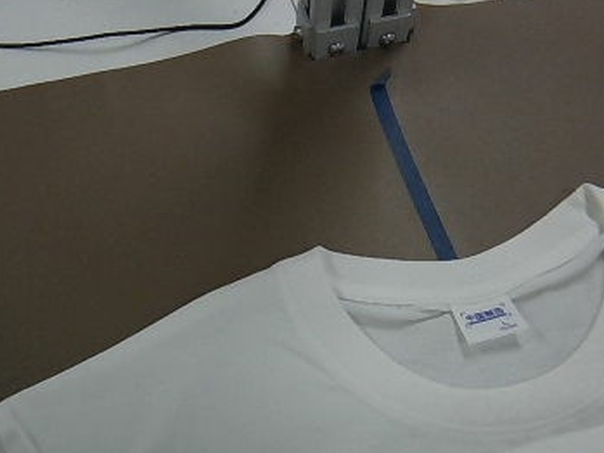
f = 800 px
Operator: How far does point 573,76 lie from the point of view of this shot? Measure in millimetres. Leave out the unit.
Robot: 510
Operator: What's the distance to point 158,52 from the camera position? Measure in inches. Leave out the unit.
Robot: 26.3
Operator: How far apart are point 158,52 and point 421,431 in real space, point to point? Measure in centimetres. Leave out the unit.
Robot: 42.0
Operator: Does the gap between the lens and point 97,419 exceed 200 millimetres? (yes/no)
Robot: Yes.
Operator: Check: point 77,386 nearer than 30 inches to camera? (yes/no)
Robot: Yes.
